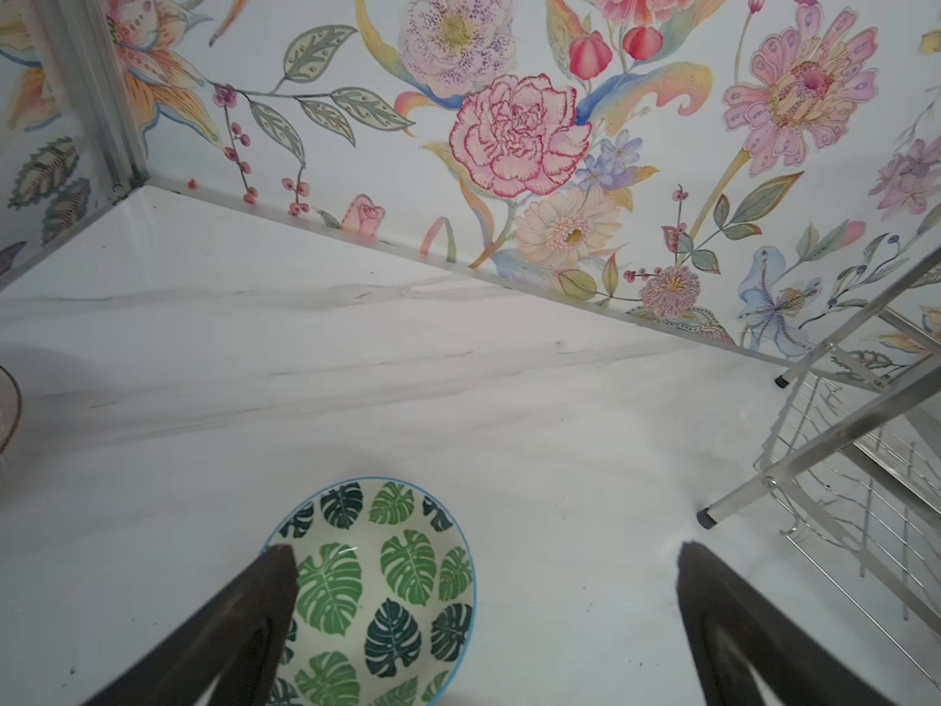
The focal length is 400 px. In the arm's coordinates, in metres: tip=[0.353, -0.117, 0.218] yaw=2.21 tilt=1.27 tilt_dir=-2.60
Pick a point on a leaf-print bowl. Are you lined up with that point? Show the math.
Leaf-print bowl: at (381, 628)
Spot straight below the gripper: (381, 688)
Error right in the picture ≈ -0.004 m
Error up in the picture ≈ 0.028 m
Picture right, in the arm's axes = (cos(yaw), sin(yaw)) = (cos(2.21), sin(2.21)) = (-0.597, 0.803)
Picture up, in the arm's axes = (-sin(yaw), cos(yaw)) = (-0.803, -0.597)
Move = error right × picture right + error up × picture up = -0.004 × (-0.597, 0.803) + 0.028 × (-0.803, -0.597) = (-0.020, -0.020) m
New position = tip + move = (0.353, -0.117) + (-0.020, -0.020) = (0.333, -0.137) m
Length of the move = √((-0.020)² + (-0.020)²) = 0.028 m
Lined up (within 0.02 m)? 0.028 ≥ 0.02, so no
